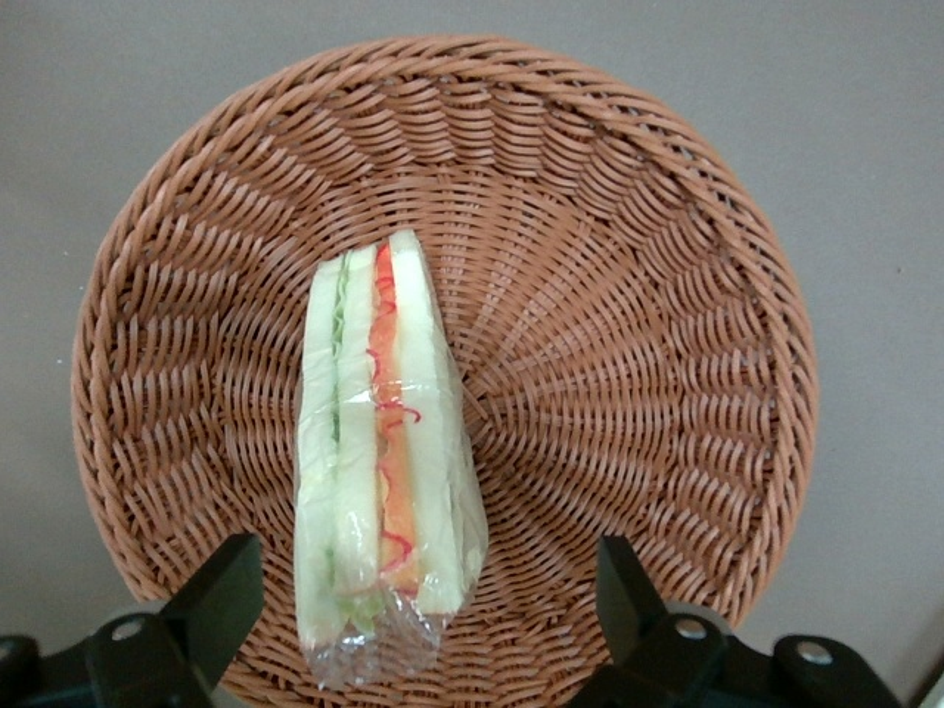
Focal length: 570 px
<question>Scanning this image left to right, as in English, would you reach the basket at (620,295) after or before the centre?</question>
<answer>after</answer>
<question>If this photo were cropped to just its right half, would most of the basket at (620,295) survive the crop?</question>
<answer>yes</answer>
